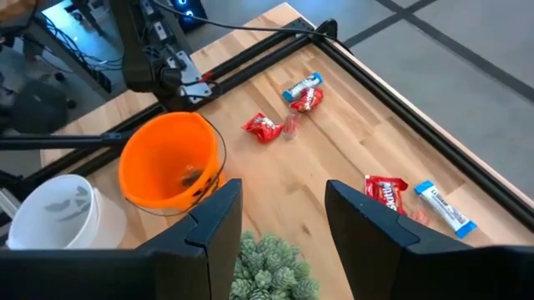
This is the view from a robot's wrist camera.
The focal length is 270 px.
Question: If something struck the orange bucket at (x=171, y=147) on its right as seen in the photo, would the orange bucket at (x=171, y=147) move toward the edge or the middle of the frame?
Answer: The edge.

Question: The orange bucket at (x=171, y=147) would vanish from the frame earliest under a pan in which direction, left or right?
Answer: Right.

